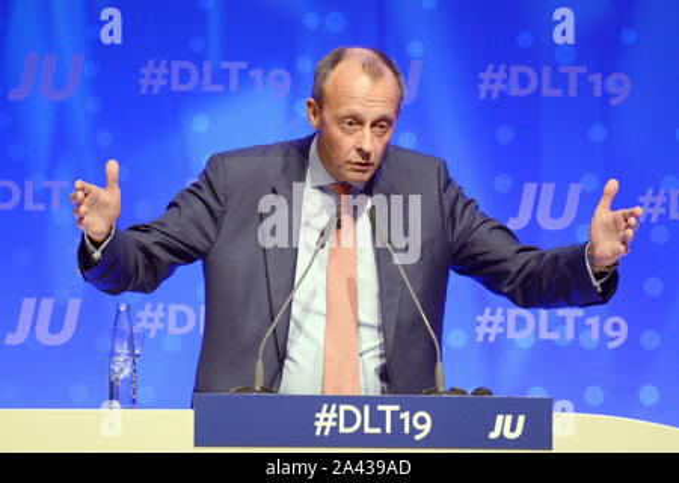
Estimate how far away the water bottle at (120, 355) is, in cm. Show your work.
Edges: (122, 303), (122, 407)
True size across the view ≈ 18.6 cm
Apparent size = 407 - 303 = 104 px
Focal length ≈ 4930 px
Distance from the camera = focal length · true size / apparent size = 4930 · 18.6 / 104 = 881.7 cm
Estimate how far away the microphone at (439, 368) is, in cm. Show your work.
Edges: (374, 208), (443, 392)
True size across the view ≈ 31.5 cm
Apparent size = √((443 - 374)² + (392 - 208)²) = 197 px
Distance from the camera = focal length · true size / apparent size = 4930 · 31.5 / 197 = 788.3 cm
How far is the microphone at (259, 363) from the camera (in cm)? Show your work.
Edges: (337, 215), (237, 392)
True size across the view ≈ 32.6 cm
Apparent size = √((337 - 237)² + (392 - 215)²) = 203 px
Distance from the camera = focal length · true size / apparent size = 4930 · 32.6 / 203 = 791.7 cm
